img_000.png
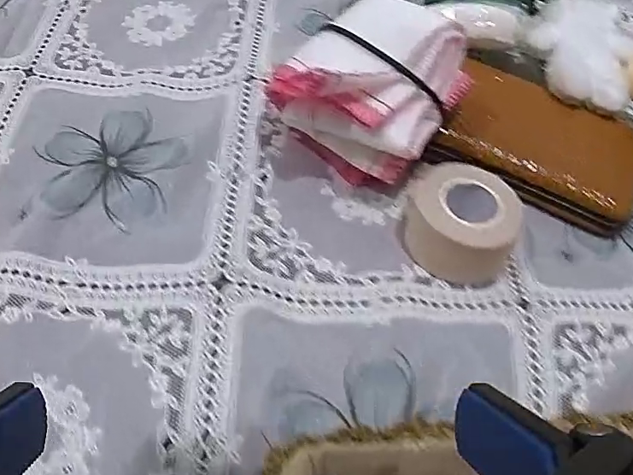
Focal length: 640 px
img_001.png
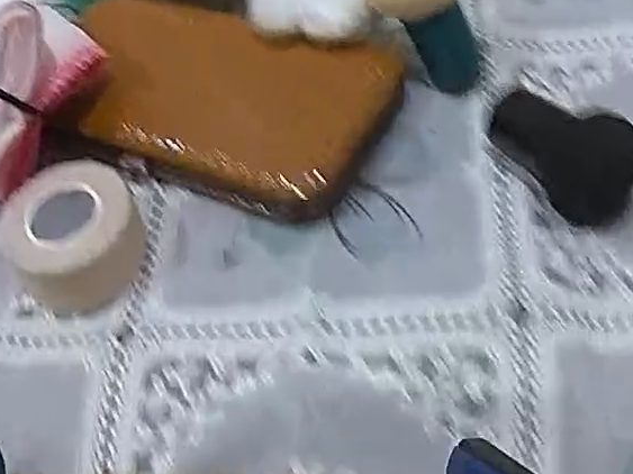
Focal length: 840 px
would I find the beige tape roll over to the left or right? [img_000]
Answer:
right
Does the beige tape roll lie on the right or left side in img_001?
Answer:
left
